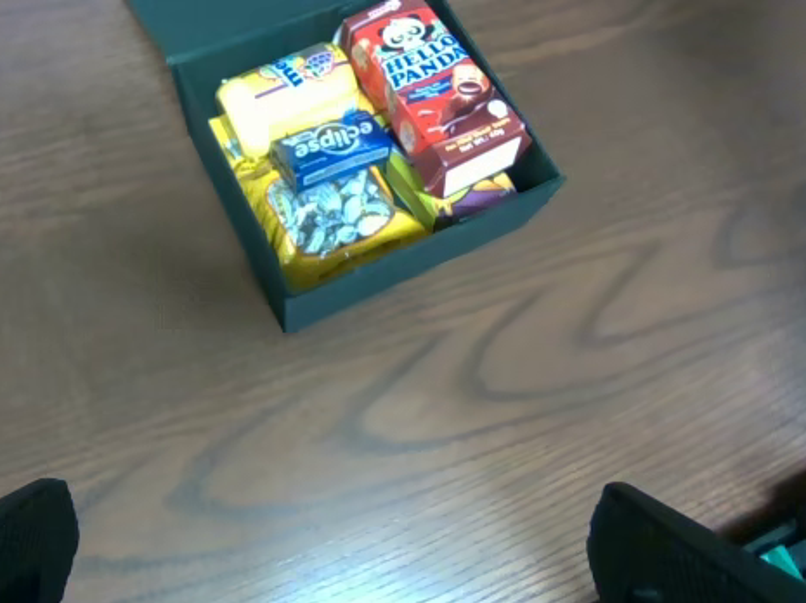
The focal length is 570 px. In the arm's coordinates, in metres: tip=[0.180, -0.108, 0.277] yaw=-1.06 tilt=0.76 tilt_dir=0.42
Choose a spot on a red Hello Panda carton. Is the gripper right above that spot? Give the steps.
Red Hello Panda carton: pixel (460, 130)
Spot straight below the gripper: (290, 494)
Gap right in the picture: about 0.096 m
Gap up in the picture: about 0.217 m
Picture right, in the arm's axes = (cos(yaw), sin(yaw)) = (cos(-1.06), sin(-1.06)) = (0.489, -0.872)
Picture up, in the arm's axes = (-sin(yaw), cos(yaw)) = (0.872, 0.489)
Move = gap right * picture right + gap up * picture up = 0.096 * (0.489, -0.872) + 0.217 * (0.872, 0.489) = (0.236, 0.022) m
Target = tip + move = (0.180, -0.108) + (0.236, 0.022) = (0.416, -0.086) m
Length of the move = sqrt(0.236^2 + 0.022^2) = 0.237 m
Lined up (within 0.02 m)? 0.237 >= 0.02, so no
